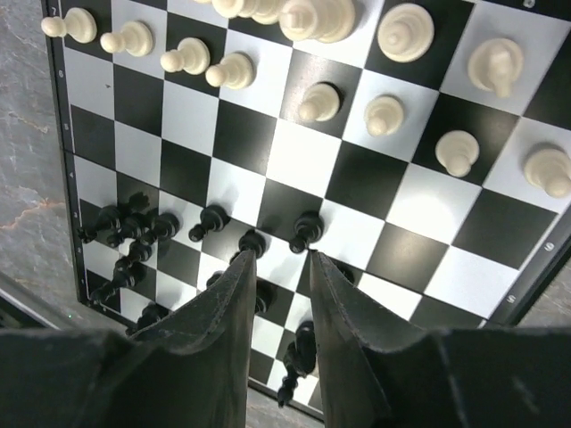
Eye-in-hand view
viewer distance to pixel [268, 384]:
0.275 m
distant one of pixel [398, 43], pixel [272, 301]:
pixel [272, 301]
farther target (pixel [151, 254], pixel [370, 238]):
pixel [151, 254]
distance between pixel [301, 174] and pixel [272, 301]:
0.087 m
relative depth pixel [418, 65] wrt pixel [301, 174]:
-0.040 m
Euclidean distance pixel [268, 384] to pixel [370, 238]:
0.149 m
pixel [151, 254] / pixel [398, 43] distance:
0.197 m
